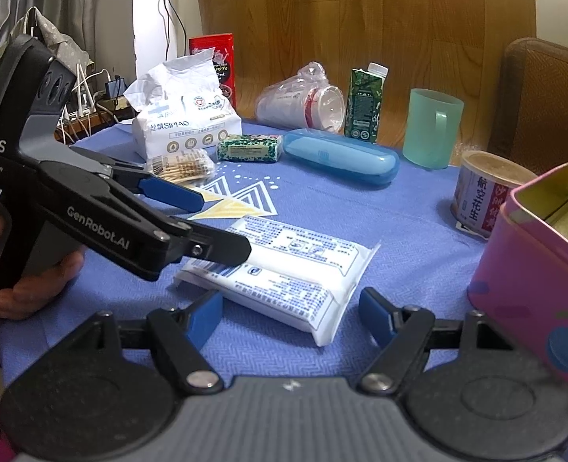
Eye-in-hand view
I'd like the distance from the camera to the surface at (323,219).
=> 23.3 cm
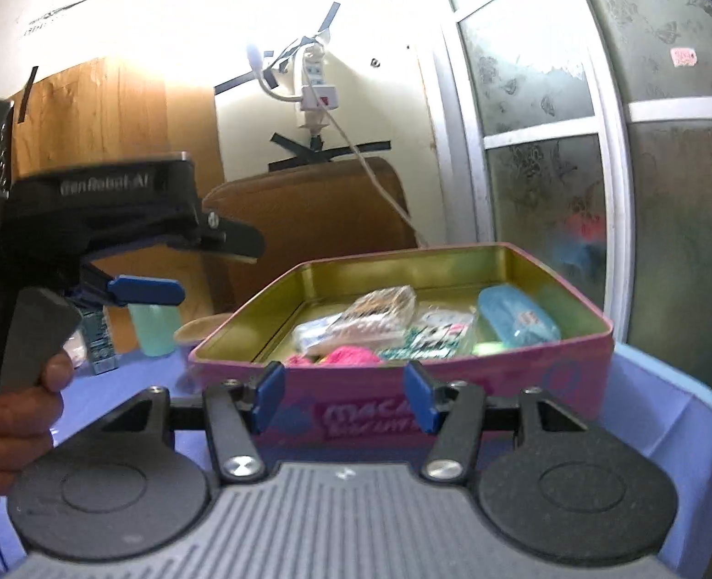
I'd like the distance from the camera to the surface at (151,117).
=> 44.2 cm
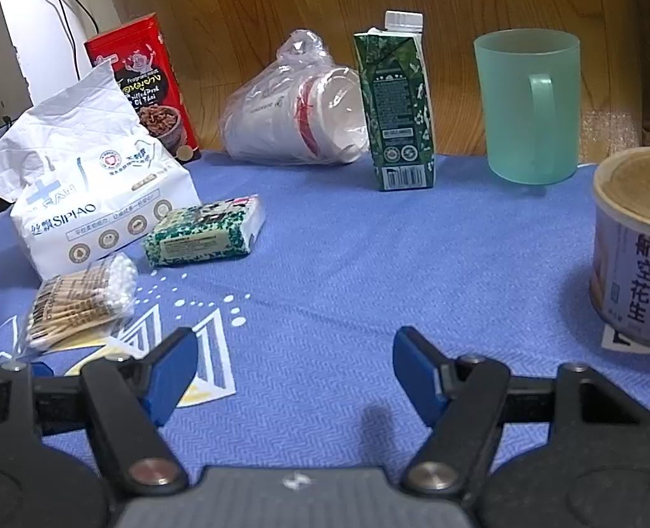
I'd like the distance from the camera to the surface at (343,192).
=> 35.8 cm
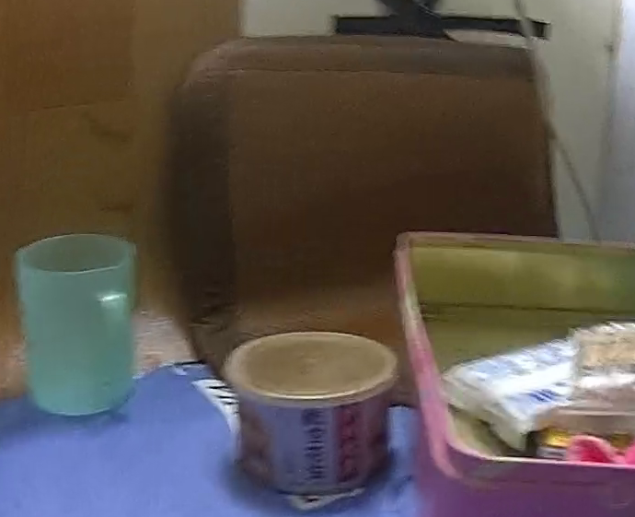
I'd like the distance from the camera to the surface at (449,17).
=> 57.0 cm
